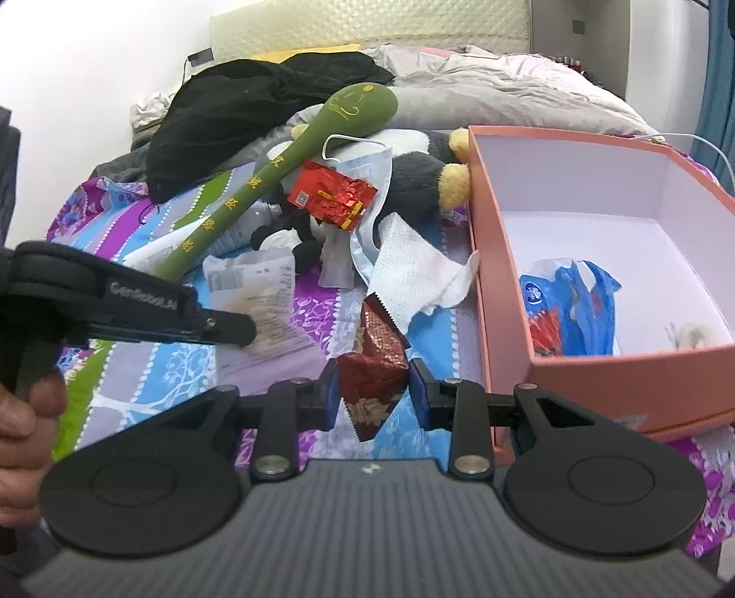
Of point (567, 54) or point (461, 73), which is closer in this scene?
point (461, 73)

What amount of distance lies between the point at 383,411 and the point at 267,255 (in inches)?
5.38

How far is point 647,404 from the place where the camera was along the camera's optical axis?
0.133 meters

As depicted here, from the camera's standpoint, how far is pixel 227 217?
373 millimetres

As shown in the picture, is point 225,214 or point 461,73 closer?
point 225,214

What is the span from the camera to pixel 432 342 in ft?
0.912

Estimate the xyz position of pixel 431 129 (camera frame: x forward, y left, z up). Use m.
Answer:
(0.597, -0.111, 0.294)

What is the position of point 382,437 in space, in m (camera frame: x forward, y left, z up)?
(0.222, -0.007, -0.107)

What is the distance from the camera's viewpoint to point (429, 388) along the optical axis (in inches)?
4.00

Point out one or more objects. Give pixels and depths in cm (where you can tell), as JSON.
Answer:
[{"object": "dark red foil packet", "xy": [375, 364], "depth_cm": 12.6}, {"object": "grey quilt", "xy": [506, 88]}, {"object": "blue plastic bag", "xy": [570, 304], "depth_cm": 24.1}, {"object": "pink box", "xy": [501, 285]}]

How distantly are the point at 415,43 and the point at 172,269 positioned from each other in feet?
5.798

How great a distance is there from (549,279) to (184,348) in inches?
14.00

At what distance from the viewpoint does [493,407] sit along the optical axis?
0.085m

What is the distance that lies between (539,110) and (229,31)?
5.821 ft

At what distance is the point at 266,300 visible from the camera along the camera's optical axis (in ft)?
0.697

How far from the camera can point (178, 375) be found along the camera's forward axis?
283mm

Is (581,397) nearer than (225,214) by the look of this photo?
Yes

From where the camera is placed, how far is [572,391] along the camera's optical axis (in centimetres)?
13.0
